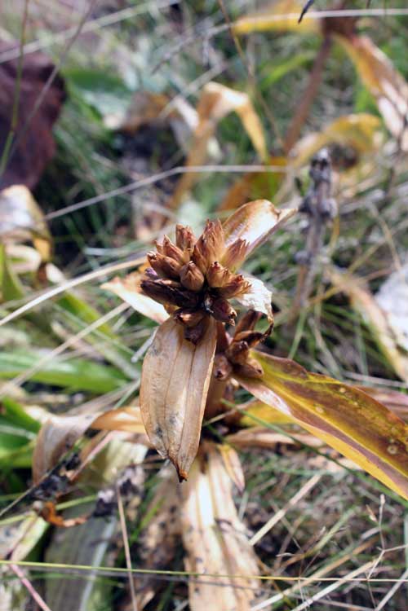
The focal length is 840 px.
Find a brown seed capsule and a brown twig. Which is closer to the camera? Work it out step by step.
Brown seed capsule: at (209, 245), depth: about 32.5 cm
Brown twig: at (316, 224), depth: about 42.4 cm
Compare the depths: 32.5 < 42.4
Closer: brown seed capsule
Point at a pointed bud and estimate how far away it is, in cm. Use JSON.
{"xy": [169, 292], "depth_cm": 32.6}
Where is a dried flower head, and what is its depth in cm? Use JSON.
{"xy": [196, 278], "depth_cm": 32.2}
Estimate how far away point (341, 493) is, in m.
0.439
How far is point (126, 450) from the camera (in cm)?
44.8
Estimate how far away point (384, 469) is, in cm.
33.3
